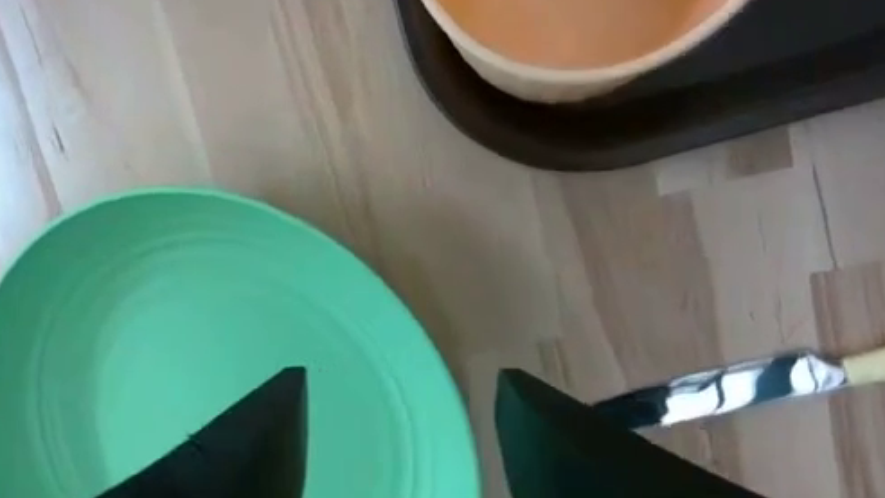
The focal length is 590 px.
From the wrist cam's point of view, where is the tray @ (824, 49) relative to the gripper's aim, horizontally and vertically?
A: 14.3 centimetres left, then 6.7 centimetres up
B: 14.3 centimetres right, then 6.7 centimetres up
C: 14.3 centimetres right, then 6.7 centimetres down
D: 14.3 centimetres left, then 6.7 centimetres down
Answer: B
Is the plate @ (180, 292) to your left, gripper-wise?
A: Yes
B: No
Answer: A
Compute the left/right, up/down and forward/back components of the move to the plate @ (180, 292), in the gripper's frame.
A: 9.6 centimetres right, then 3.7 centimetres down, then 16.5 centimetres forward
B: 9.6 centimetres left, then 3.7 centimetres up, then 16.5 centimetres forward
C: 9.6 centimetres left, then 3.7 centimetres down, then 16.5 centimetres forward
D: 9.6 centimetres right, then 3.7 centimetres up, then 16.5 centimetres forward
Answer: C
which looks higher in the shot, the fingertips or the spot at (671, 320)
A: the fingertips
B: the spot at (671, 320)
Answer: B
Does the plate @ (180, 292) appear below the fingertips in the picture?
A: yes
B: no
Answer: B
